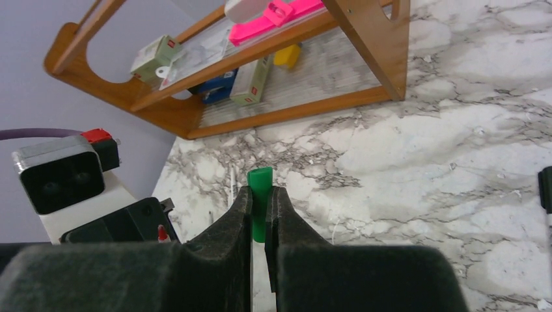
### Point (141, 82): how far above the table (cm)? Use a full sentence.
Measured up from the table, point (141, 82) is at 16.0 cm.

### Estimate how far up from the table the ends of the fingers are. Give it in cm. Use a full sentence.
The fingertips are 21.9 cm off the table.

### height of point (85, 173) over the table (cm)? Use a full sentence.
Measured up from the table, point (85, 173) is at 27.2 cm.

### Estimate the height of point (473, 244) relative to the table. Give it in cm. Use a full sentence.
Relative to the table, the height of point (473, 244) is 0.0 cm.

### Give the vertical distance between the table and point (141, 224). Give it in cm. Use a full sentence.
Relative to the table, the height of point (141, 224) is 23.5 cm.

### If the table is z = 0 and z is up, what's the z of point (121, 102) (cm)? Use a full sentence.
Point (121, 102) is 17.9 cm above the table.

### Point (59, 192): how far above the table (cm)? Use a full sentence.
Measured up from the table, point (59, 192) is at 28.0 cm.

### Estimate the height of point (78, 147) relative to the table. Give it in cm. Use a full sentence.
Relative to the table, the height of point (78, 147) is 28.3 cm.

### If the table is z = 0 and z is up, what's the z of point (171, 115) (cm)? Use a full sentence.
Relative to the table, the height of point (171, 115) is 7.6 cm.

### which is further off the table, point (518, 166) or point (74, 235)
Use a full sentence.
Of point (518, 166) and point (74, 235), point (74, 235) is higher.

